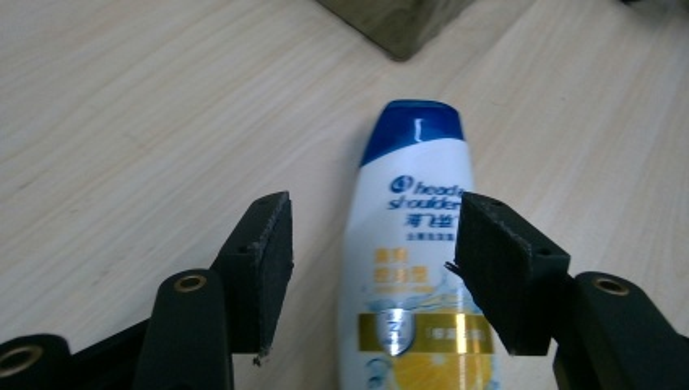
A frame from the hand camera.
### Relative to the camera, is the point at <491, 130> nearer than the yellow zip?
I don't see a yellow zip.

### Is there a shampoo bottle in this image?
Yep

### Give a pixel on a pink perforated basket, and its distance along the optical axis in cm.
I'd need a view that shows the pink perforated basket, and this one doesn't.

